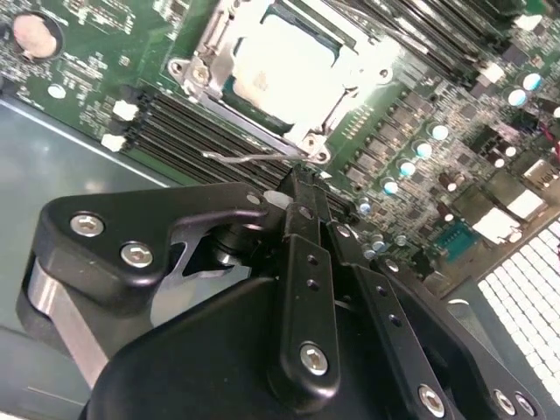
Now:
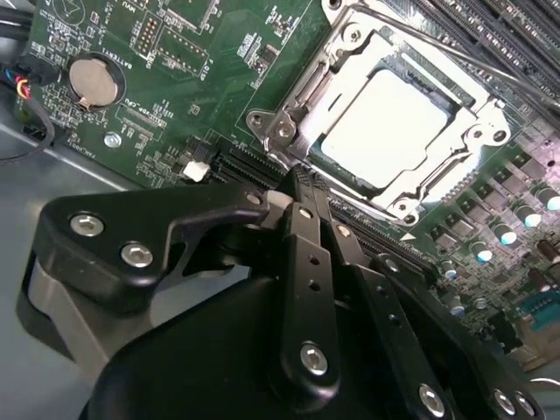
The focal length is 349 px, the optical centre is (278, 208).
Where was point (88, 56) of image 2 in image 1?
[29, 13]
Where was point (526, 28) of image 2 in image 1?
out of view
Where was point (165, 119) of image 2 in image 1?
[101, 70]
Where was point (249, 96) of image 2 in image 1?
[168, 47]
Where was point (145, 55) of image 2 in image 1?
[77, 12]
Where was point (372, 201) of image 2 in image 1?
[284, 138]
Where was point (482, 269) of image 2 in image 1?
[396, 206]
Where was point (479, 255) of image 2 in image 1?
[386, 186]
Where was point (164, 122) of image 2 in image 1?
[100, 74]
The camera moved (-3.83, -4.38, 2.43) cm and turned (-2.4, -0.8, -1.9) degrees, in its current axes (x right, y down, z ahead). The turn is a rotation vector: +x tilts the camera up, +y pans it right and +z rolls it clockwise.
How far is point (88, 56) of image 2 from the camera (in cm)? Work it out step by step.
In image 1: (29, 13)
Lens distortion: small
With the camera's turn undone = (29, 13) rotated by (2.4, 0.8, 1.9) degrees = (37, -13)
Parallax in y = -13 − 56 = -69 px
Pixels from centre = -13 − 208 = -221 px
Depth = (focal length × move down − pixels from centre × move ahead) ÷ parallax = (349 × (-4.38) − (-221) × 2.43) ÷ (-69) = (-1528.62 − (-537.03)) ÷ (-69) = -991.59 ÷ (-69) = 14.4 cm
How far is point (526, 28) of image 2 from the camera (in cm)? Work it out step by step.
In image 1: out of view, so can't triangulate
Estimated depth ≈ 12.9 cm
